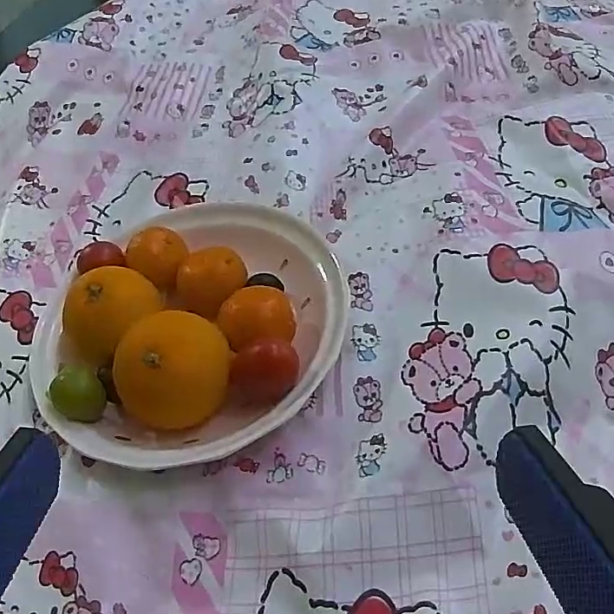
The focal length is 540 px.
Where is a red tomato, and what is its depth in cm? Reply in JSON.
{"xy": [266, 367], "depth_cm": 26.2}
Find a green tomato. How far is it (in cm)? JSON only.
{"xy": [79, 394], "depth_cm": 27.2}
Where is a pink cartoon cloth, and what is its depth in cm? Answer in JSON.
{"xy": [609, 206], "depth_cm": 31.1}
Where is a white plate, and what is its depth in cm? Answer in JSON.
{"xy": [271, 241], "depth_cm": 35.3}
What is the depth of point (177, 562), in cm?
22.7
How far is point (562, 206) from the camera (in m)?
0.321
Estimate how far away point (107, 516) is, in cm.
24.7
